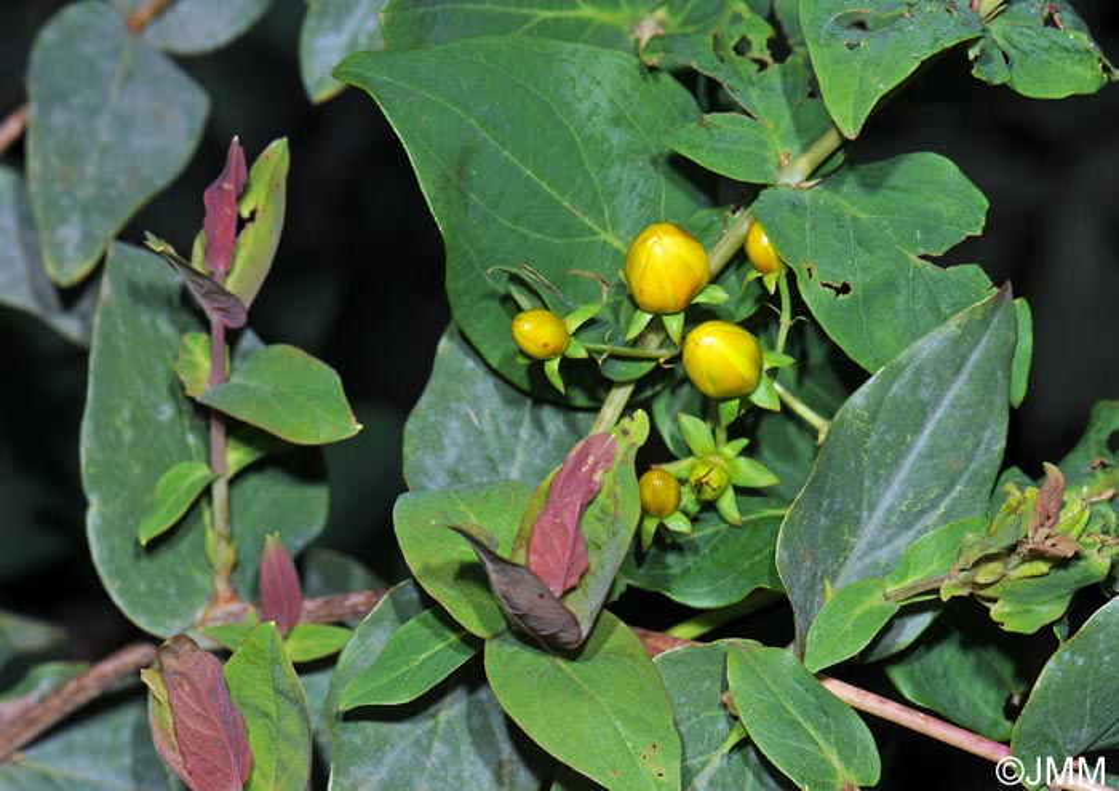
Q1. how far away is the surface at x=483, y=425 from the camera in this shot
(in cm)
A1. 31.7 centimeters

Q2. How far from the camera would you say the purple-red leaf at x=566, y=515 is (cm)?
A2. 26.8 centimeters

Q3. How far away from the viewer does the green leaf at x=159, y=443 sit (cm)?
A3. 33.5 centimeters

